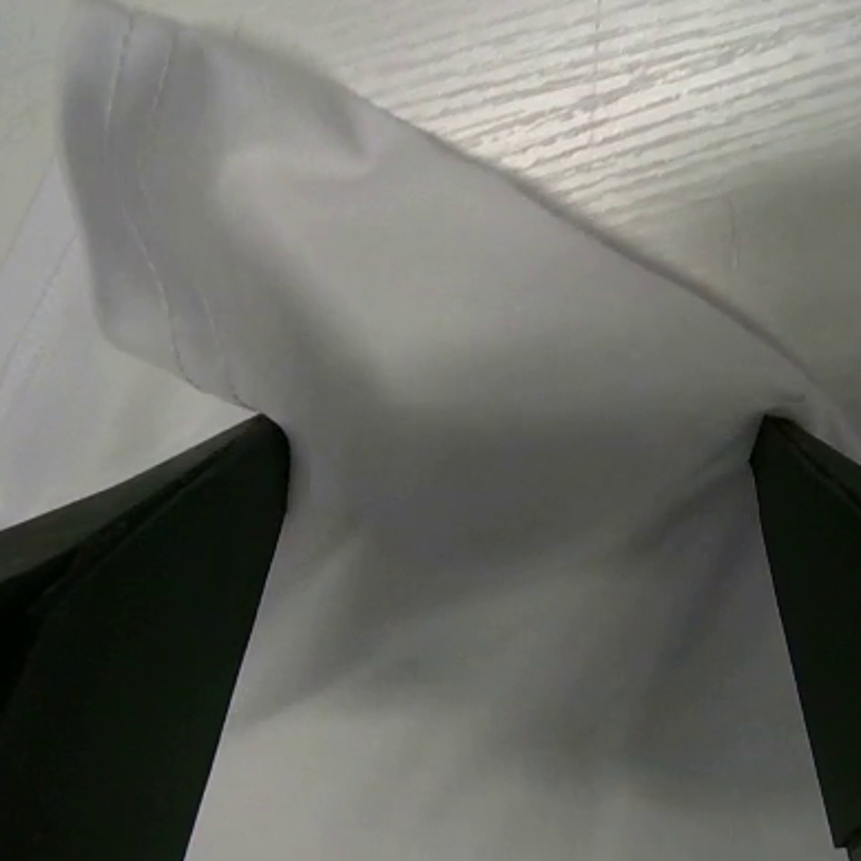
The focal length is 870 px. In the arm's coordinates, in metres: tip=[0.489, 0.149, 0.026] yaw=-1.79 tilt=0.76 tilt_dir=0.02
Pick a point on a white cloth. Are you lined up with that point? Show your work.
White cloth: at (516, 654)
Where the gripper would land if lowered straight down: (521, 441)
Gap right in the image: about -0.003 m
Gap up in the image: about -0.044 m
Image right, in the arm's axes = (cos(yaw), sin(yaw)) = (cos(-1.79), sin(-1.79)) = (-0.217, -0.976)
Image up, in the arm's axes = (-sin(yaw), cos(yaw)) = (0.976, -0.217)
Move = gap right * image right + gap up * image up = -0.003 * (-0.217, -0.976) + (-0.044) * (0.976, -0.217) = (-0.042, 0.012) m
Goal = tip + move = (0.489, 0.149) + (-0.042, 0.012) = (0.447, 0.161) m
Distance to move = sqrt((-0.042)^2 + 0.012^2) = 0.044 m
Lined up (within 0.02 m)? 0.044 >= 0.02, so no
